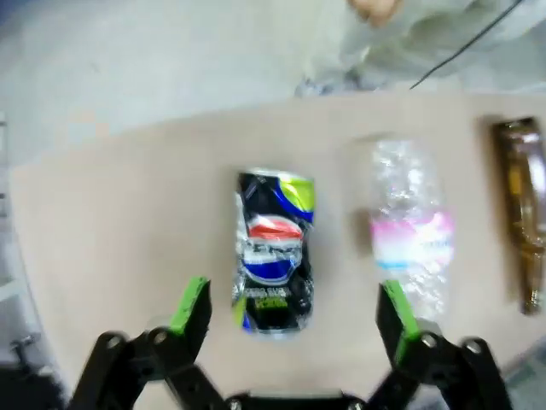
What is the distance between the camera and the dark can at (274, 248)? Measure in centimetres. About 19.1 cm.
For point (80, 83) and point (151, 266), how much farther from the camera is the first? Measure in centimetres. About 74.7 cm.
Distance, point (466, 343) to the dark can at (274, 248)? Measure in centimetres. About 12.7 cm.
From this vantage point, how far off is point (265, 359)? Measure in centimetres. About 23.8 cm.
Distance of point (363, 174) from the lens? Measure in centimetres. About 23.2 cm.
How far is point (90, 207) from me, looking through this camera? Measure in centimetres. About 22.1 cm.
So how far away from us is point (200, 198) in this picture? Measure in centimetres. About 22.6 cm.
